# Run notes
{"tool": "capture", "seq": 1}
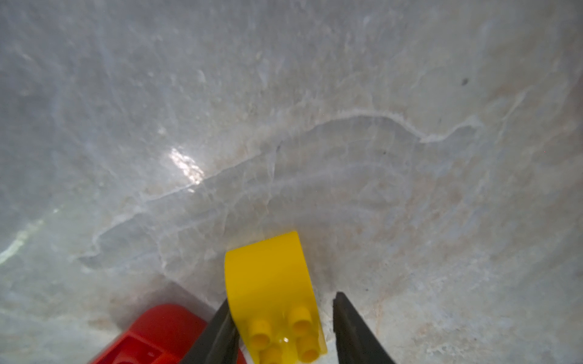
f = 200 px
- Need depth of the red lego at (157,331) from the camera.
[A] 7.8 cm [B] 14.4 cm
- [A] 7.8 cm
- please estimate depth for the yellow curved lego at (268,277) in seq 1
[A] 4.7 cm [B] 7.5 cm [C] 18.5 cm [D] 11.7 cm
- [B] 7.5 cm
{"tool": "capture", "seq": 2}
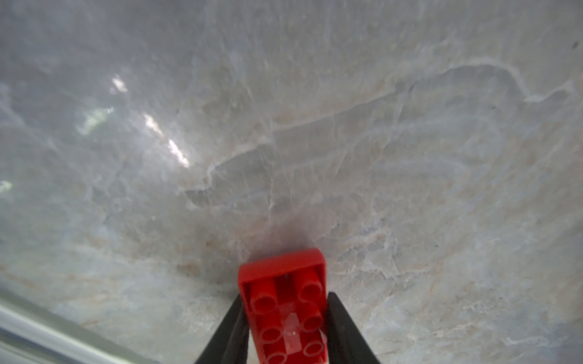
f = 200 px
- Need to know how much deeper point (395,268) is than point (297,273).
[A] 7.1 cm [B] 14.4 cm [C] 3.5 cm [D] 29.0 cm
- [C] 3.5 cm
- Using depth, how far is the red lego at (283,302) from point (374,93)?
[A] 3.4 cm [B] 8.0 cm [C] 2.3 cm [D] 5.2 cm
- [B] 8.0 cm
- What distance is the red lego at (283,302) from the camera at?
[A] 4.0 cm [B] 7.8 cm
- [B] 7.8 cm
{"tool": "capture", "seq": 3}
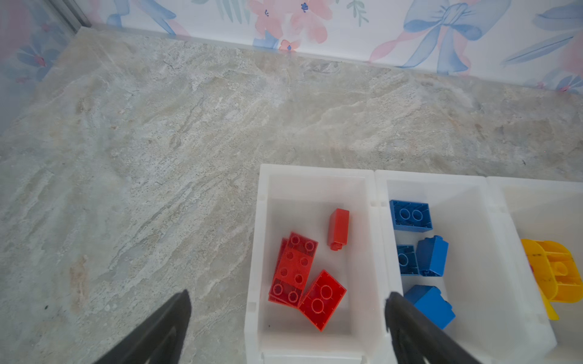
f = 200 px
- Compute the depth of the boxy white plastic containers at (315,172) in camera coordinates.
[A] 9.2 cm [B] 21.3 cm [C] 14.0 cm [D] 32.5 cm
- [B] 21.3 cm
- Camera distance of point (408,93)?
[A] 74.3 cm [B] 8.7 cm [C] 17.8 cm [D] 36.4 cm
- [D] 36.4 cm
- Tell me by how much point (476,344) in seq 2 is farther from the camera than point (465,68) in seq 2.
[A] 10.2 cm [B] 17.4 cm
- [A] 10.2 cm
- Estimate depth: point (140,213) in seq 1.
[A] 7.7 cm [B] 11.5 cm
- [A] 7.7 cm
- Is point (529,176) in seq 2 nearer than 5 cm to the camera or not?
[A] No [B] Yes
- [A] No
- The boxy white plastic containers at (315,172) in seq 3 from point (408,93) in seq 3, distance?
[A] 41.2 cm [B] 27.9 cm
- [B] 27.9 cm
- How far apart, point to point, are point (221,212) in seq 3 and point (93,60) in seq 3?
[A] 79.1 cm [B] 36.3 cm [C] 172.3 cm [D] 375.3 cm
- [B] 36.3 cm
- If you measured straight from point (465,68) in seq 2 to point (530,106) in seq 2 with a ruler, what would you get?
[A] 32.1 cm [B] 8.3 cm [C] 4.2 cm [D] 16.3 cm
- [C] 4.2 cm
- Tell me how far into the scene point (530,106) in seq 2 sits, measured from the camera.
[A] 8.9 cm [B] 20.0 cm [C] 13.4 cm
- [A] 8.9 cm
